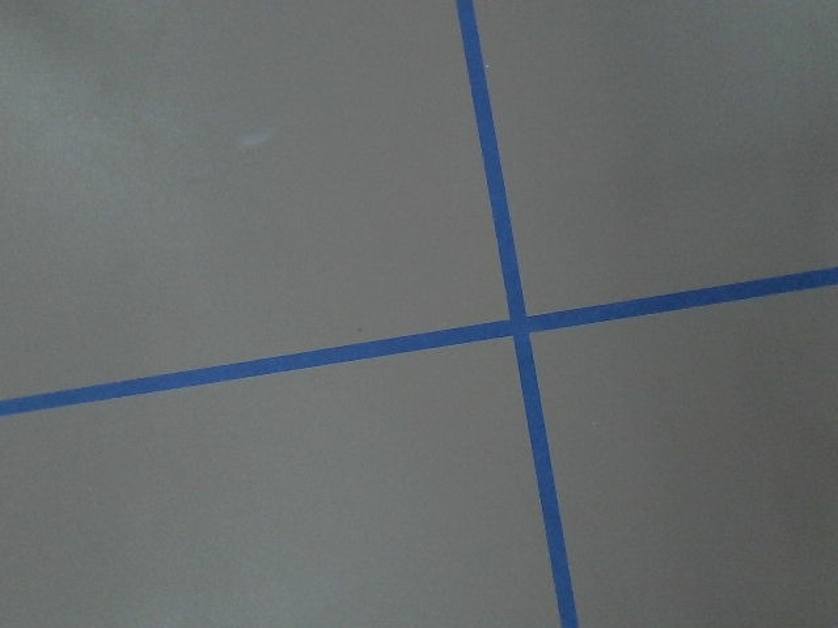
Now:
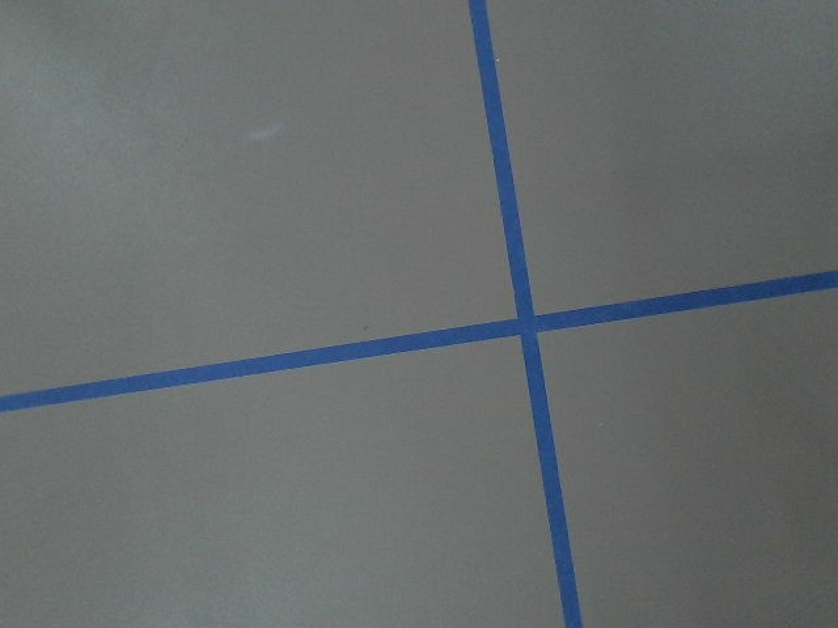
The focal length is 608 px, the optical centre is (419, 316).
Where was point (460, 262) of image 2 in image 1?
[452, 264]
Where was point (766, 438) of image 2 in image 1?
[757, 436]
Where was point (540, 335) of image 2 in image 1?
[532, 336]
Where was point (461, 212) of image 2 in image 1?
[453, 215]
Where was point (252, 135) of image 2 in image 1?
[245, 141]
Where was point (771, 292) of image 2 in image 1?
[760, 291]
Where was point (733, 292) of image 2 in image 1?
[723, 291]
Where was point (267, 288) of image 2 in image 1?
[262, 292]
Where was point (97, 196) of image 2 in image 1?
[93, 203]
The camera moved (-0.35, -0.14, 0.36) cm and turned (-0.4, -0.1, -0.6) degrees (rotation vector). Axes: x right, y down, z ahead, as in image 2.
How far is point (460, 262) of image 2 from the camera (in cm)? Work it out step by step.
Same point in image 1: (452, 264)
Lens distortion: small
Without the rotation = (452, 264) rotated by (0.4, 0.1, 0.6) degrees = (454, 260)
Parallax in x = 454 - 460 = -6 px, too small to triangulate
Depth ~ 37.1 cm
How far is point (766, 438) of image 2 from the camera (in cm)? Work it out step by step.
Same point in image 1: (757, 436)
Lens distortion: small
Without the rotation = (757, 436) rotated by (0.4, 0.1, 0.6) degrees = (757, 435)
Parallax in x = 757 - 766 = -9 px, too small to triangulate
Depth ~ 35.7 cm
